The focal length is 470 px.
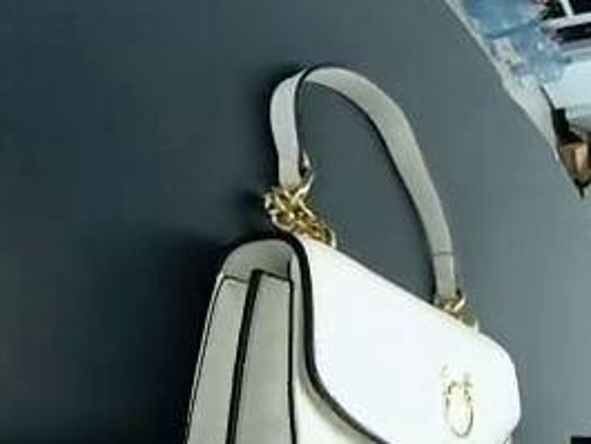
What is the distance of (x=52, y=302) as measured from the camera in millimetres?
131

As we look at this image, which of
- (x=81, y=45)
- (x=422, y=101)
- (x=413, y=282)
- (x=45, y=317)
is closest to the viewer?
(x=45, y=317)

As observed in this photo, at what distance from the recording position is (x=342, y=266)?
0.162 m

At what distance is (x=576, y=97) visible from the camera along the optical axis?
14.591ft

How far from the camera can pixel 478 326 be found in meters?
0.356

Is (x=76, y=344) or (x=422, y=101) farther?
(x=422, y=101)

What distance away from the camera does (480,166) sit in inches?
16.02

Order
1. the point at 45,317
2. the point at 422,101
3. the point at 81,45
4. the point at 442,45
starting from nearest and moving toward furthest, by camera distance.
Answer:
the point at 45,317 < the point at 81,45 < the point at 422,101 < the point at 442,45

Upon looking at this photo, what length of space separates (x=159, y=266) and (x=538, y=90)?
16.484 feet

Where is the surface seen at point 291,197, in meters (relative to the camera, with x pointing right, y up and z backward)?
(-0.002, 0.010, -0.196)

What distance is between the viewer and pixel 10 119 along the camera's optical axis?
0.423ft

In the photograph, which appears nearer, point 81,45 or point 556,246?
point 81,45

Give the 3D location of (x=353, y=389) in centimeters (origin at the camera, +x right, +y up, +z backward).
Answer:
(1.8, -5.3, -14.3)

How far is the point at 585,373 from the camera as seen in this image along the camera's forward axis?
0.742 meters

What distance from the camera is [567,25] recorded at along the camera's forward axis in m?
3.626

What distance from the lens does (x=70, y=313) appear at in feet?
0.443

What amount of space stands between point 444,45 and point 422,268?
217mm

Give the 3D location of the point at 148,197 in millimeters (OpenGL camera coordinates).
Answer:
(-52, 10, -163)

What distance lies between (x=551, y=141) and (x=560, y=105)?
53.9cm

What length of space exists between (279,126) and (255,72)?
0.030 metres

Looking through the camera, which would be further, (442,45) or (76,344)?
(442,45)

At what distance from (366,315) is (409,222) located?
0.147 m

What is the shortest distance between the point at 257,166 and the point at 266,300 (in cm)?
7.4
